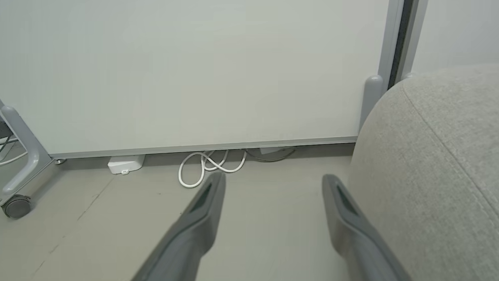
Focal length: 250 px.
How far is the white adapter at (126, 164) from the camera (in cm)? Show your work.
Real span ≈ 9.9 cm
Edges: (108, 166), (142, 164)
Span in pixels = √((142 - 108)² + (166 - 164)²) = 34 px
Depth = focal length · real span / span in pixels = 250 · 9.9 / 34 = 72.8 cm
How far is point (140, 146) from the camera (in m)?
0.70
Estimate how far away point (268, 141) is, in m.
0.68
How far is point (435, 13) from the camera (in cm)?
47.5
